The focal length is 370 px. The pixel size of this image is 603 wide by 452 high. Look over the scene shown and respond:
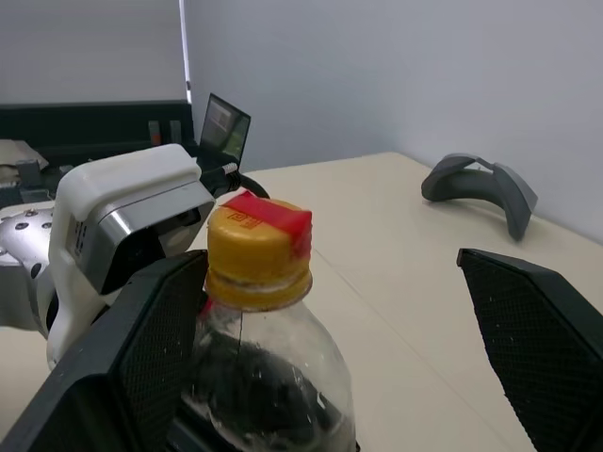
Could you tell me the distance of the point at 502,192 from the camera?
494mm

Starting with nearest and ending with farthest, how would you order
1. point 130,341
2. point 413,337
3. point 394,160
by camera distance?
point 130,341, point 413,337, point 394,160

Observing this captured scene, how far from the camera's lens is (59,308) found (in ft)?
0.45

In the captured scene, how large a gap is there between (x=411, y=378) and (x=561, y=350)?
276 millimetres

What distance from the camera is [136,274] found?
78 millimetres

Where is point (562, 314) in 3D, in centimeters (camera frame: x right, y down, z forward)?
(4.8, 1.6, 6.5)

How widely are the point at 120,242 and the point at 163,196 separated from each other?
2.0 centimetres

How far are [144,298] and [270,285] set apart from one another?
0.108 ft

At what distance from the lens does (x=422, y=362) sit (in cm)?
32.7

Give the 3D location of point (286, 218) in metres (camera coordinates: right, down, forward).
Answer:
(-0.002, -0.002, 0.095)

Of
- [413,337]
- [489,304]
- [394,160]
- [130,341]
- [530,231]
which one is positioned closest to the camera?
[130,341]

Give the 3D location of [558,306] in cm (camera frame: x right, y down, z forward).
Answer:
(4.9, 1.5, 6.7)

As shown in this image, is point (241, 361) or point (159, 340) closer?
point (159, 340)

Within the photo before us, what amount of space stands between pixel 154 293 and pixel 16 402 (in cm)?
29.8

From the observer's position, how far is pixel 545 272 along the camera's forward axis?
0.08m

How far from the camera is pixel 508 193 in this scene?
1.597 ft

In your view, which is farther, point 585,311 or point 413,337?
point 413,337

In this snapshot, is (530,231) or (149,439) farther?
(530,231)

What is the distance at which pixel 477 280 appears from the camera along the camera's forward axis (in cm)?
9.4

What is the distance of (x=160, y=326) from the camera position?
0.230ft

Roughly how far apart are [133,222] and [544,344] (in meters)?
0.10

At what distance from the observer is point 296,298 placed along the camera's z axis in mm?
100
